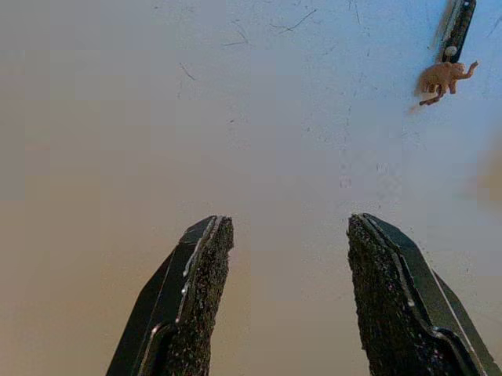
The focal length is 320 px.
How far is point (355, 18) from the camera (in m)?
0.188
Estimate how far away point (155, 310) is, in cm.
7.0
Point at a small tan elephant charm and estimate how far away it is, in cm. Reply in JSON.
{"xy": [441, 77], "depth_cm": 18.9}
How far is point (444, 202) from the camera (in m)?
0.237
